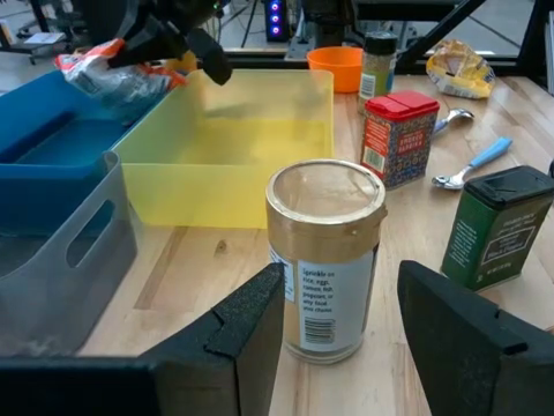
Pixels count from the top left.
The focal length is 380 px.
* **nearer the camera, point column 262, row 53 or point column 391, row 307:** point column 391, row 307
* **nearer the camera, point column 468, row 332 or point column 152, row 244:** point column 468, row 332
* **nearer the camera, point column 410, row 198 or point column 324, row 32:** point column 410, row 198
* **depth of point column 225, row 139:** 48.7 centimeters
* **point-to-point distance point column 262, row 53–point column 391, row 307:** 63.3 centimeters
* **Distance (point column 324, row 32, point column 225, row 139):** 32.4 centimeters
